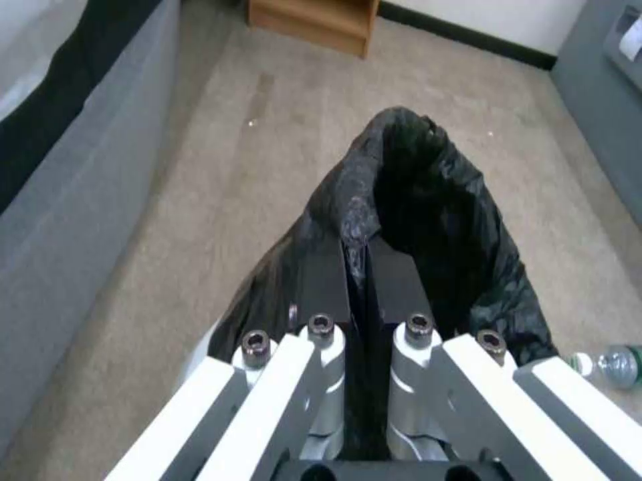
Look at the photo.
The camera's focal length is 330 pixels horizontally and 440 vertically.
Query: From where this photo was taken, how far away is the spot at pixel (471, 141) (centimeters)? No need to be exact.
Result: 98 centimeters
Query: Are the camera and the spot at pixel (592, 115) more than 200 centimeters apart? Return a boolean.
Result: False
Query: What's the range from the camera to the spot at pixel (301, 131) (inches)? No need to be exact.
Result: 33 inches
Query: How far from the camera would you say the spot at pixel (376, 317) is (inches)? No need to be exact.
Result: 4 inches
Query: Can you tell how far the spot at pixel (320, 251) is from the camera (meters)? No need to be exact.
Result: 0.12 meters
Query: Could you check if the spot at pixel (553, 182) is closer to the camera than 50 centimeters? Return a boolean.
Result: False
